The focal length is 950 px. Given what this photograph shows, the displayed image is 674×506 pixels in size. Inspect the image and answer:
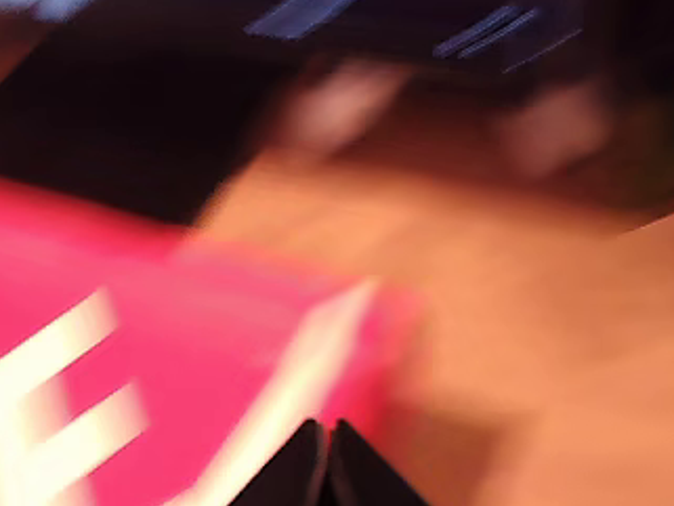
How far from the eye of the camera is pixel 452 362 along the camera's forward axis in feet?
1.492

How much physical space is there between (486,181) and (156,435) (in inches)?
11.70

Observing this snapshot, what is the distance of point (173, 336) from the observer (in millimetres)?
326

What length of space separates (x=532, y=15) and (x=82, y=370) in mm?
216

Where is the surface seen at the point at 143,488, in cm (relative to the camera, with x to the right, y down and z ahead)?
(-5.8, 7.1, 28.7)

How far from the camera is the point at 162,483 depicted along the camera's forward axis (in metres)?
0.288

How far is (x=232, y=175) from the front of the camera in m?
0.561

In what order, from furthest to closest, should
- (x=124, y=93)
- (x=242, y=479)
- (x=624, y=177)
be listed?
(x=124, y=93), (x=624, y=177), (x=242, y=479)

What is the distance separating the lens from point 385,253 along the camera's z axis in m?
0.510

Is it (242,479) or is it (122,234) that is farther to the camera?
(122,234)

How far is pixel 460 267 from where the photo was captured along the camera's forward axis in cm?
49.8

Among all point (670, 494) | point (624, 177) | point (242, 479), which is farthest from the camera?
point (624, 177)

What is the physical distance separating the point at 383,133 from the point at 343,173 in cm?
4.2

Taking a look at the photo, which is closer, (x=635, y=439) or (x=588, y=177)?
(x=635, y=439)

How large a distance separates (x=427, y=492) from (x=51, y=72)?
40.2cm

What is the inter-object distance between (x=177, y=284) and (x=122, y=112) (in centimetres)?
29.5

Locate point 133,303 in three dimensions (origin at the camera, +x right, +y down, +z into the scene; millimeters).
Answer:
(-72, 18, 338)

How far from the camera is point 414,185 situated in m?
0.545

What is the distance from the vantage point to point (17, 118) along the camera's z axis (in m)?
0.612

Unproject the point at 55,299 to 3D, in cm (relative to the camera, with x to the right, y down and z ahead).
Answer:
(-10.2, 1.7, 34.3)

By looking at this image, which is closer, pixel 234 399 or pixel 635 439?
pixel 234 399

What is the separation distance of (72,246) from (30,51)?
0.364m

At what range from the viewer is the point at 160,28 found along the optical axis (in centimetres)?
43.9
